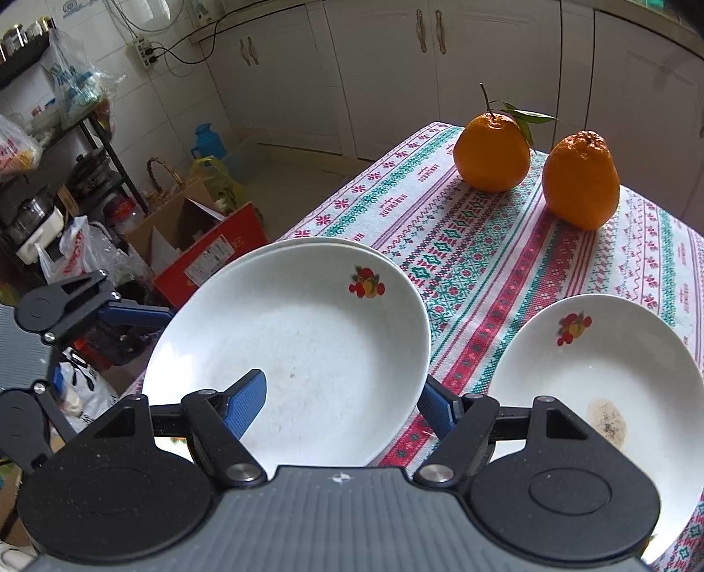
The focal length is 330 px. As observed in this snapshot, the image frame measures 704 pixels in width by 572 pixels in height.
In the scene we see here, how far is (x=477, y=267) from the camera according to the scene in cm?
24.7

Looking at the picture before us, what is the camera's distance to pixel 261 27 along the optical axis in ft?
3.077

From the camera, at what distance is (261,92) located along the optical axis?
1.264 meters

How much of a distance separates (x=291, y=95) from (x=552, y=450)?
4.833 feet

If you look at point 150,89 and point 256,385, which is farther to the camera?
point 150,89

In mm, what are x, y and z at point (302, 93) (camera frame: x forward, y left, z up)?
(1144, 159, 855)

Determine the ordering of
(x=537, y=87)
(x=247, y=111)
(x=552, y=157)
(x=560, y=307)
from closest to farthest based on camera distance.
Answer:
(x=560, y=307) < (x=552, y=157) < (x=537, y=87) < (x=247, y=111)

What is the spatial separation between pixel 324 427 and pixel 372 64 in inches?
43.78

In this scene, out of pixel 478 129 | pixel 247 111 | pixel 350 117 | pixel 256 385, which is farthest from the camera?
pixel 247 111

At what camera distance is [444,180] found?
1.062 feet

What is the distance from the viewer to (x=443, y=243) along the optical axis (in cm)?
26.9

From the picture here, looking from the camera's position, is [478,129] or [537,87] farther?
[537,87]

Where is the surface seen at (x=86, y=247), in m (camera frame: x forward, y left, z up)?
(0.839, 0.851, 0.185)

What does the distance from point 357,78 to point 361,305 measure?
3.576 feet

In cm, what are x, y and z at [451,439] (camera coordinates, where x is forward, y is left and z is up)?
(6.9, -2.6, -3.2)

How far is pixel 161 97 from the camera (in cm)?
119.2

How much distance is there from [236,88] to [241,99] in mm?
67

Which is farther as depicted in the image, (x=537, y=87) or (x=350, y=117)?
(x=350, y=117)

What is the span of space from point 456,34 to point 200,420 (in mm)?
1010

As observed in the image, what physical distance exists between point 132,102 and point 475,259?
1.654m

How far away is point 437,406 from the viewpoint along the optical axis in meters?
0.112

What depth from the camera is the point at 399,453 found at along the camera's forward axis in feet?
0.577

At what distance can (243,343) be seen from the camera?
198 mm
